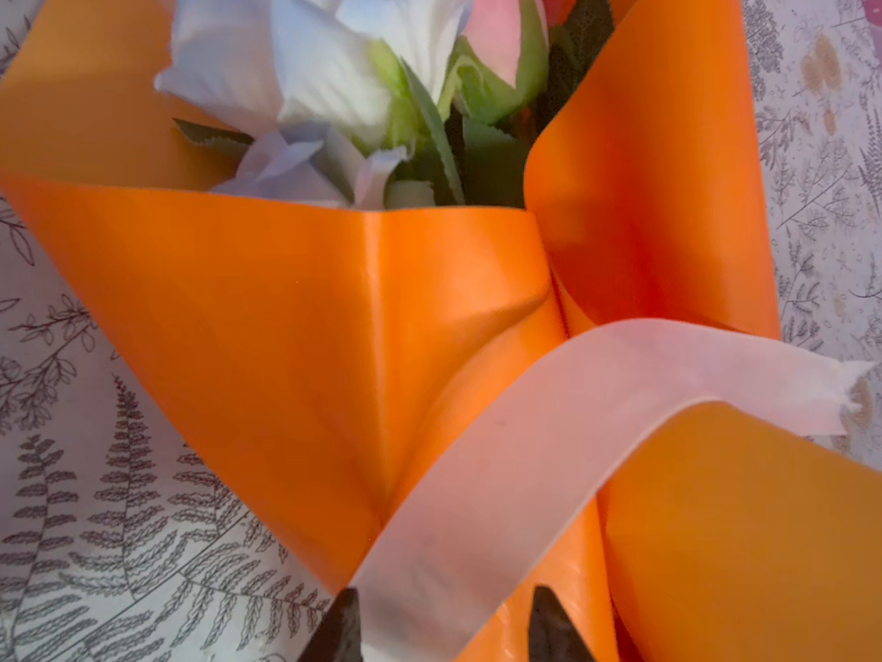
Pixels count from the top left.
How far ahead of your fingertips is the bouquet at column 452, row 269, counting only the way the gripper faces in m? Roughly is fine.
0.03 m

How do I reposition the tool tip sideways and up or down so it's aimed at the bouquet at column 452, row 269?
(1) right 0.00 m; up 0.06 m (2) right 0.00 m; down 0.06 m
1

